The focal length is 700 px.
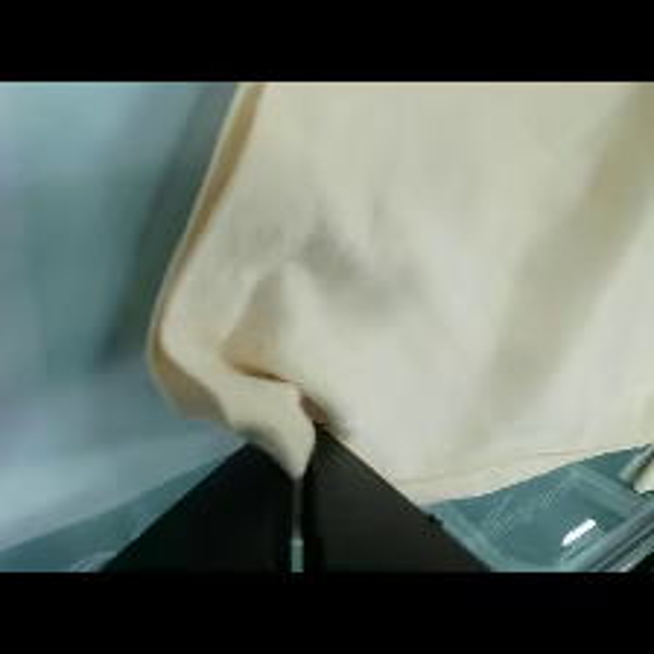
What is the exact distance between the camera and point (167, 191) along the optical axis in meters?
0.12

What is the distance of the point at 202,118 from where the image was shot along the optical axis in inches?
4.55

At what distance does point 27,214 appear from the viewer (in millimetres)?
109

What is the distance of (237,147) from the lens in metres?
0.12

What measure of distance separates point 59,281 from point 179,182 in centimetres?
2.6

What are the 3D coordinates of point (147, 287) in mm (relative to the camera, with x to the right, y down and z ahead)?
(-29, -9, 129)

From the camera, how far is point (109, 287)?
0.12 metres

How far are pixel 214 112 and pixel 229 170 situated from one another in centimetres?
1.1

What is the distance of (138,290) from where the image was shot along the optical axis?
0.13 meters

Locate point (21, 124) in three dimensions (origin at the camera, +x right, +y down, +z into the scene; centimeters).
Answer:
(-4.1, -3.1, 10.0)

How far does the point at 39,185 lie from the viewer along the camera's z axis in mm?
107

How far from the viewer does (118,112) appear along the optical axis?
107 mm

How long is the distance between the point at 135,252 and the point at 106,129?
2.3 centimetres

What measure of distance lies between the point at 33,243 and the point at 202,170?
3.1 cm

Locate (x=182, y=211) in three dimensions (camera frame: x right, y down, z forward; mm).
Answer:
(-22, -22, 124)

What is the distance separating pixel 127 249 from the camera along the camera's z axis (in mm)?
122

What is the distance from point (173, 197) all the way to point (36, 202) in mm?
23
